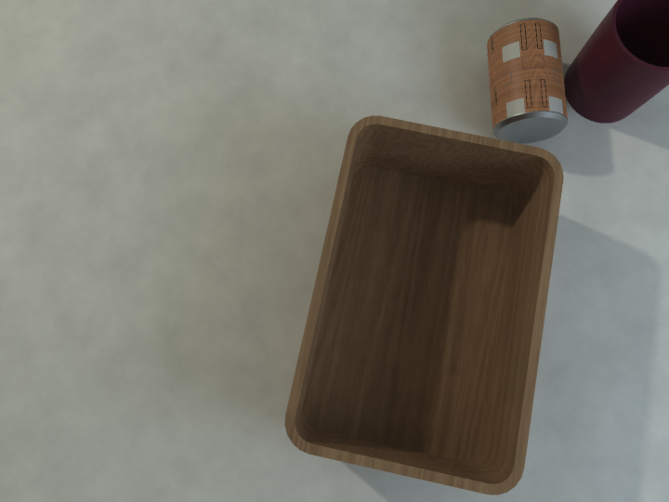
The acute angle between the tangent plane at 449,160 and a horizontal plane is 90°.
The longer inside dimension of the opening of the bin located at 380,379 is 278 mm.
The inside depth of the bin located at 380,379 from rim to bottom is 107 mm.
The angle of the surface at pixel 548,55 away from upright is 71°.
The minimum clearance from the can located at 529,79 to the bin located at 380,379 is 47 mm.
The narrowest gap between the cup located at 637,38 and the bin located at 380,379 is 122 mm.
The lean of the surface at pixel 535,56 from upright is 87°.
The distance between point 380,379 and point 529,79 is 334 mm.
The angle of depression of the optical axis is 78°.
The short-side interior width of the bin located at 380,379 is 176 mm.
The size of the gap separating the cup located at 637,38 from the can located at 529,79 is 18 mm.
